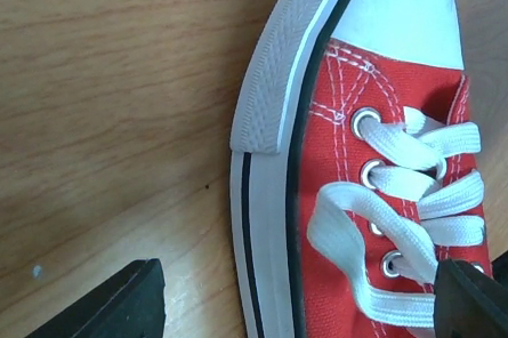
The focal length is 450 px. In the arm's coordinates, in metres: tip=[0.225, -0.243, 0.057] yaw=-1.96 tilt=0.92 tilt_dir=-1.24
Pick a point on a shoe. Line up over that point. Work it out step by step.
Shoe: pixel (393, 227)
Spot straight below the gripper: (185, 259)
Gap right in the image ≈ 0.049 m
Gap up in the image ≈ 0.009 m
Image right, in the arm's axes = (cos(yaw), sin(yaw)) = (cos(-1.96), sin(-1.96)) = (-0.379, -0.925)
Image up, in the arm's axes = (-sin(yaw), cos(yaw)) = (0.925, -0.379)
Move = gap right × image right + gap up × image up = 0.049 × (-0.379, -0.925) + 0.009 × (0.925, -0.379) = (-0.010, -0.049) m
Target = tip + move = (0.225, -0.243) + (-0.010, -0.049) = (0.215, -0.292) m
Distance to move = √((-0.010)² + (-0.049)²) = 0.050 m
Lined up already (within 0.02 m)? 0.050 ≥ 0.02, so no
